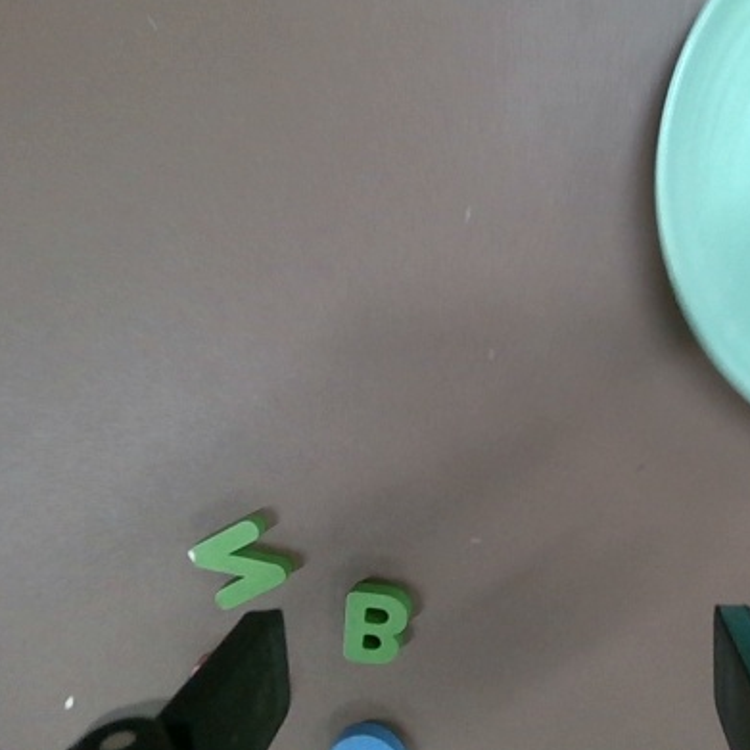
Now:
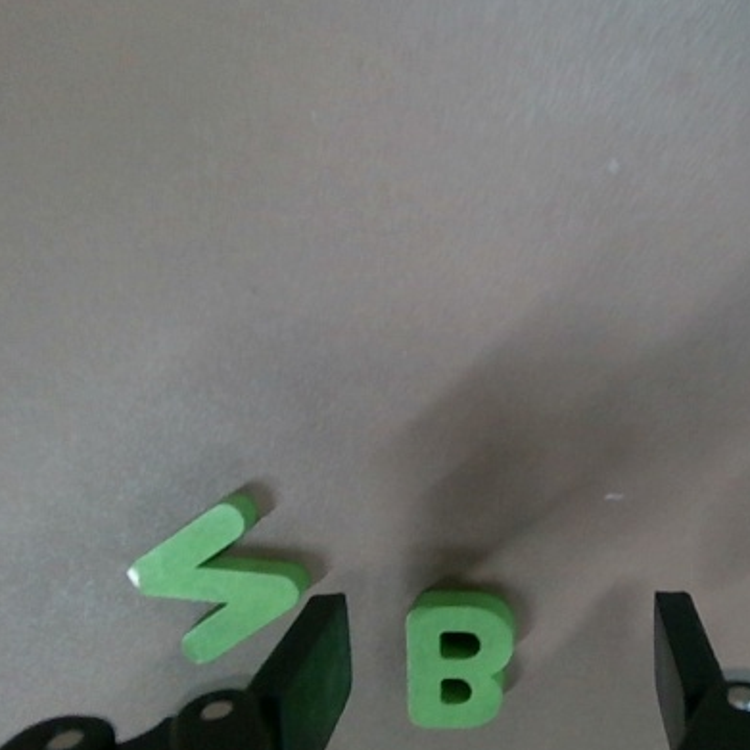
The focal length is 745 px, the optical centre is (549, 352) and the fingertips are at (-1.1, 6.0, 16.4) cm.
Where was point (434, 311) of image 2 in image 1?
[380, 425]
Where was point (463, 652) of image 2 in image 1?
[378, 620]
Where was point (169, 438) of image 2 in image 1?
[220, 477]
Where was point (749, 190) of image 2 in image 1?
[566, 375]
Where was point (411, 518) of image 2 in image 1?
[356, 539]
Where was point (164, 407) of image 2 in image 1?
[218, 460]
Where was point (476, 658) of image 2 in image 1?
[385, 625]
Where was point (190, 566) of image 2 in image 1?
[225, 553]
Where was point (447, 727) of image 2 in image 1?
[365, 663]
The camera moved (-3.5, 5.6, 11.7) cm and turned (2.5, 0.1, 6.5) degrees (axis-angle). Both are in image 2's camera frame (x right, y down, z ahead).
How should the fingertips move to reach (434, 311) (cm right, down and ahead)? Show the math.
Match in image 1: (380, 425)
Lens distortion: small
With the camera's turn undone = (380, 425) rotated by (-2.5, -0.1, -6.5) degrees = (389, 477)
Shift in y = 477 - 311 = 166 px
Pixels from centre = 477 - 352 = 125 px
Depth = (focal length · move down - pixels from centre · move ahead) / shift = (745 · 5.6 - 125 · 11.7) / 166 = (4172 - 1462.5) / 166 = 2709.5 / 166 = 16.3 cm
Right of the camera = (x - centre x) · depth / focal length = (434 - 549) · 16.3 / 745 = -2.5 cm
Down from the camera = (y - centre y) · depth / focal length = (311 - 352) · 16.3 / 745 = -0.9 cm
From the fingertips = (right, down, depth) - fingertips = (-2.5, -0.9, 16.3) - (-1.1, 6.0, 16.4) = (-1.4, -6.9, -0.1) cm
Between the fingers? no
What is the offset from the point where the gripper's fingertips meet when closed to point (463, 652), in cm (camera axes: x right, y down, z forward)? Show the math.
Match in image 1: (378, 620)
Lens distortion: small
With the camera's turn undone = (378, 620) rotated by (-2.5, -0.1, -6.5) degrees = (408, 676)
Shift in x = 408 - 463 = -55 px
Pixels from centre = 408 - 549 = -141 px
Depth = (focal length · move right - pixels from centre · move ahead) / shift = (745 · (-3.5) - (-141) · 11.7) / (-55) = (-2607.5 - (-1649.7)) / (-55) = -957.8 / (-55) = 17.4 cm
Right of the camera = (x - centre x) · depth / focal length = (463 - 549) · 17.4 / 745 = -2.0 cm
Down from the camera = (y - centre y) · depth / focal length = (652 - 352) · 17.4 / 745 = 7.0 cm
From the fingertips = (right, down, depth) - fingertips = (-2.0, 7.0, 17.4) - (-1.1, 6.0, 16.4) = (-0.9, 1.0, 1.0) cm
Between the fingers? maybe
